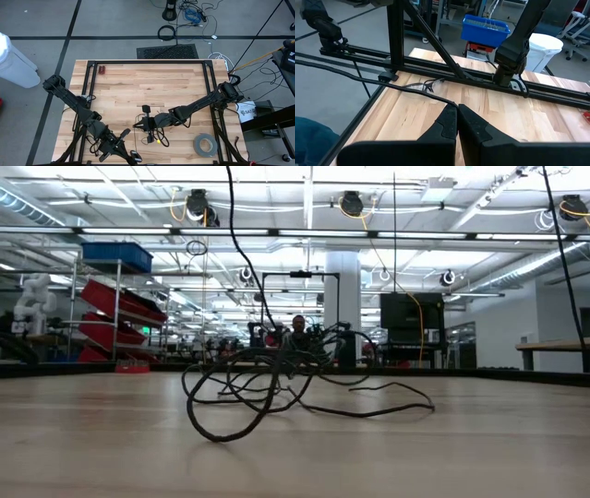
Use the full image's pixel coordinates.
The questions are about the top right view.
What depth does the camera see point [551, 40] at?
Answer:
1.50 meters
Please report the distance between the lens and point [508, 104].
Answer:
0.46 meters
Point [469, 105] vs point [580, 15]: is the first one nearer the camera?
Answer:
yes
